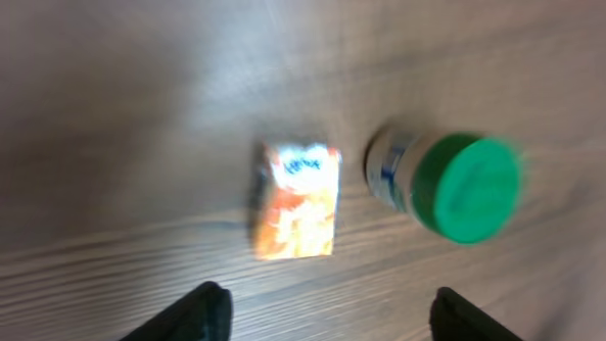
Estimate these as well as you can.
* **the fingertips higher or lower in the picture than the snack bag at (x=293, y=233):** lower
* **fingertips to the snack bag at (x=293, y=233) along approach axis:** 12 centimetres
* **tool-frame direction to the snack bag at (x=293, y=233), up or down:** down
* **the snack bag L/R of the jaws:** left
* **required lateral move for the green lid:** right
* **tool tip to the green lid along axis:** 11 centimetres
